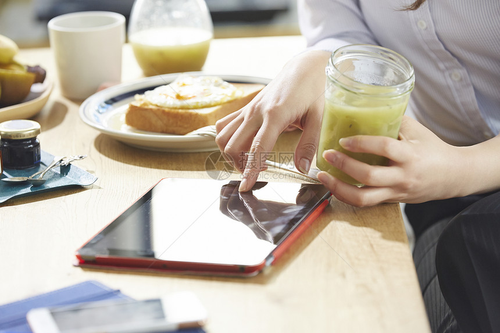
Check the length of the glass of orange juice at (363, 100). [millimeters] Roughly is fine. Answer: 106 mm
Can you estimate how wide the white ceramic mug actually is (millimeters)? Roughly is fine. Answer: 82 mm
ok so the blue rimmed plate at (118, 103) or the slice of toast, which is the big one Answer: the blue rimmed plate
